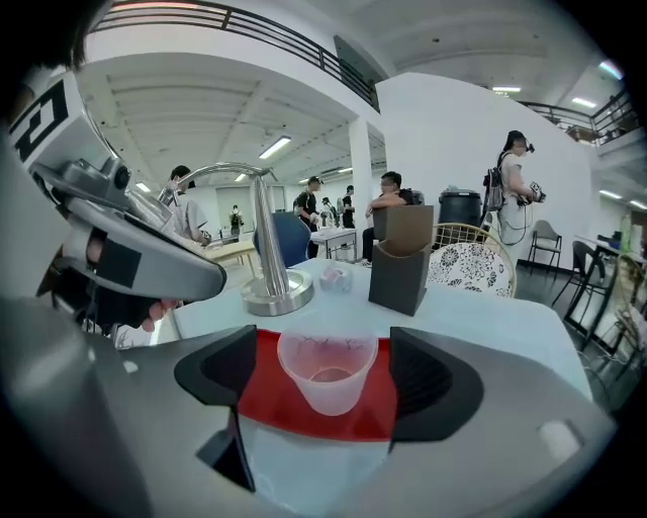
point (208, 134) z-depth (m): 2.0
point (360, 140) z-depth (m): 2.0
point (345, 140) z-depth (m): 3.1
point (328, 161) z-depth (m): 4.4
